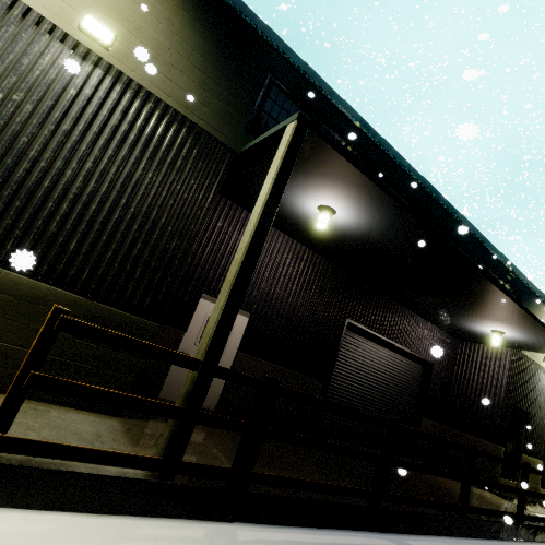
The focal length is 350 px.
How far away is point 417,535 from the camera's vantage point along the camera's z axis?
20.8 feet

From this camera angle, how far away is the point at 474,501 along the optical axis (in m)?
9.23

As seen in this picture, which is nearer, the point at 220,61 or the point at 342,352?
the point at 220,61

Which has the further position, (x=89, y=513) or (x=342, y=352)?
(x=342, y=352)

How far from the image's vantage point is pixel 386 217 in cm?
685

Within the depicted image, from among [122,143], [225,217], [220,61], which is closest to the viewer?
[122,143]

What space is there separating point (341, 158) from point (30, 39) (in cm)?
483

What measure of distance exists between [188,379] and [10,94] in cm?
458

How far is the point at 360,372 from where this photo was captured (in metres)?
11.7

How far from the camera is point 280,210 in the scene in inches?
327

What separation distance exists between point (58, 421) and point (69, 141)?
12.7 feet

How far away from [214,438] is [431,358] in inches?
398

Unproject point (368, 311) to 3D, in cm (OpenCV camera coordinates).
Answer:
(320, 126, 1156)

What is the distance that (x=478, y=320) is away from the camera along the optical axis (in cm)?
1103

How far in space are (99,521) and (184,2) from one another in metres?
7.70

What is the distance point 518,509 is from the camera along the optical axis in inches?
339

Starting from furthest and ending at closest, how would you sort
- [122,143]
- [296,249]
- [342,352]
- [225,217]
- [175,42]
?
[342,352], [296,249], [225,217], [175,42], [122,143]

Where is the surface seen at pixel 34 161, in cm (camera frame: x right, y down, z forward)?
(-335, -159, 494)

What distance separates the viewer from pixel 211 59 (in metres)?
6.39

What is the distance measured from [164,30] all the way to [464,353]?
48.4ft

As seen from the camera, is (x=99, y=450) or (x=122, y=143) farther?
(x=122, y=143)

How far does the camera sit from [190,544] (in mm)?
3671

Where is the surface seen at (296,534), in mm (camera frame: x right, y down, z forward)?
(323, 3383, 4699)
